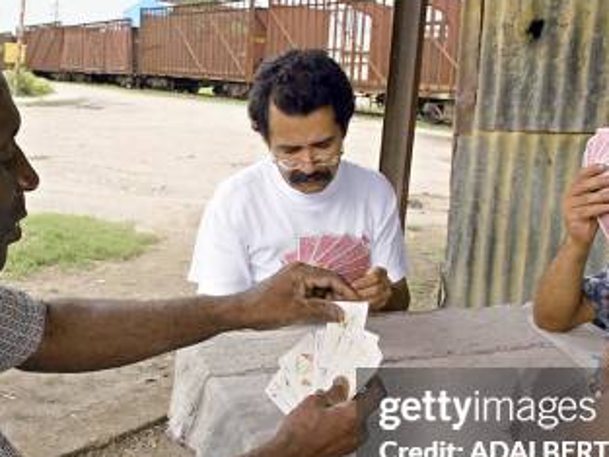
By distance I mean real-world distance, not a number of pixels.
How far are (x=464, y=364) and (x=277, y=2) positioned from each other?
17586mm

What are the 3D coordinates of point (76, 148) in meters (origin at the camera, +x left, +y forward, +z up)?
(3.37, 12.26, 1.18)

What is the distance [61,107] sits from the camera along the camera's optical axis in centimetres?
1834

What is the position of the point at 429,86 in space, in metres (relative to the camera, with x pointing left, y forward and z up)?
(-2.15, 14.94, 2.45)

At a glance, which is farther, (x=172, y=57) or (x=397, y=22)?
(x=172, y=57)

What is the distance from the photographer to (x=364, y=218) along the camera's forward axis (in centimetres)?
275

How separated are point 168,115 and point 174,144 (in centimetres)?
457

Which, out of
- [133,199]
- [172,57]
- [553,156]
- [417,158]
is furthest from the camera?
[172,57]

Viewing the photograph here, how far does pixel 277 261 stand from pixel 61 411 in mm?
1663

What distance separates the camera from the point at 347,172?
9.14 ft

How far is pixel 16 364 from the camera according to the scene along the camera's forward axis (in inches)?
67.9

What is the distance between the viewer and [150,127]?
15324mm

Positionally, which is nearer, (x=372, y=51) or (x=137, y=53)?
(x=372, y=51)

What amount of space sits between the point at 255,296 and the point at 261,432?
59cm

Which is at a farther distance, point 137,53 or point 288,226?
point 137,53

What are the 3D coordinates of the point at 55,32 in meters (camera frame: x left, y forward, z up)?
(8.58, 28.78, 6.75)

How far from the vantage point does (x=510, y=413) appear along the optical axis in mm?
1618

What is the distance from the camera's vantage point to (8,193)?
4.11 feet

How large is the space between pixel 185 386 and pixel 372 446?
1.93ft

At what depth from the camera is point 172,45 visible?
22.9 m

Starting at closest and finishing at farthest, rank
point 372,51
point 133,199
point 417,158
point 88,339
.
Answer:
point 88,339 → point 133,199 → point 417,158 → point 372,51

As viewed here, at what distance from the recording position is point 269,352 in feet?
6.29

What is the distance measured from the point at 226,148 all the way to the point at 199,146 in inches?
18.7
